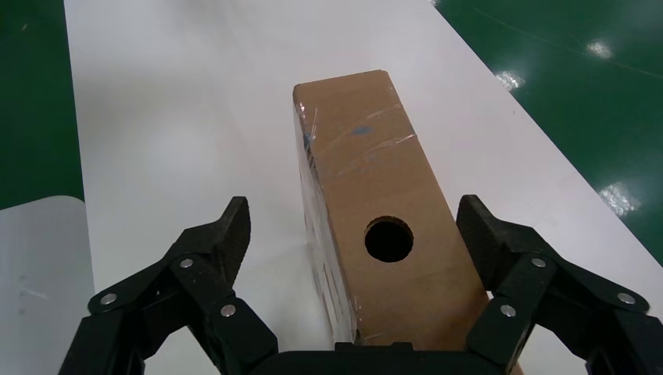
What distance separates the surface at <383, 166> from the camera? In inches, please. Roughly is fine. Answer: Roughly 6 inches.
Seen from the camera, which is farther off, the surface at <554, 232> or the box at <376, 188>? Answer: The surface at <554, 232> lies farther out.
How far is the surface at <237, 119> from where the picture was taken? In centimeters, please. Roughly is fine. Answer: 44 centimeters.
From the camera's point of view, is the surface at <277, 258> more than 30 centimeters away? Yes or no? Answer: Yes.
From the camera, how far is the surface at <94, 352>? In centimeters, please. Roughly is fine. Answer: The camera is 7 centimeters from the surface at <94, 352>.
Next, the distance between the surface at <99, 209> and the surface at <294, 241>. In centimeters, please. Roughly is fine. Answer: Around 22 centimeters, point to point.
